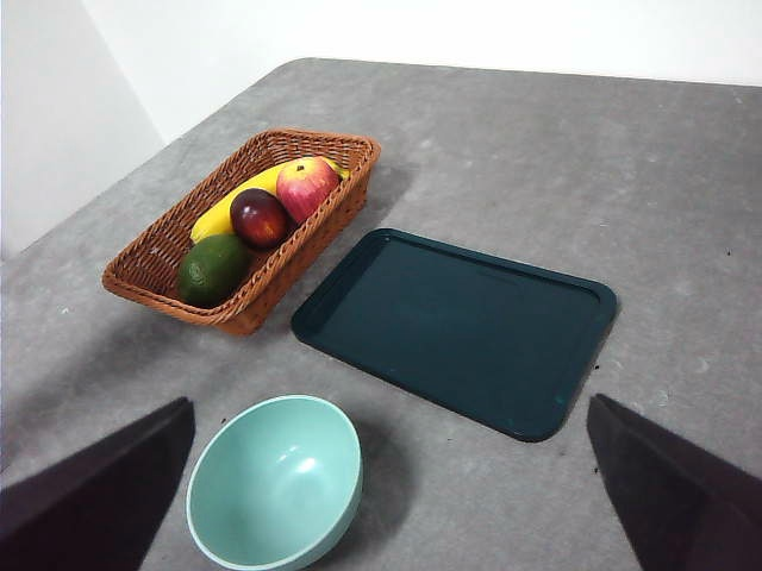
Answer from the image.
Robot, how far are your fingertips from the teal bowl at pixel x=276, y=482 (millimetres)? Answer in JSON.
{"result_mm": 312}
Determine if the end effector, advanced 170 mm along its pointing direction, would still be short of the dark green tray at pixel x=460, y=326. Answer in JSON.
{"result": true}
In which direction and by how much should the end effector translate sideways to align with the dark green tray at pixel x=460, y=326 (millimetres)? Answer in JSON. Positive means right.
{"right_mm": 62}
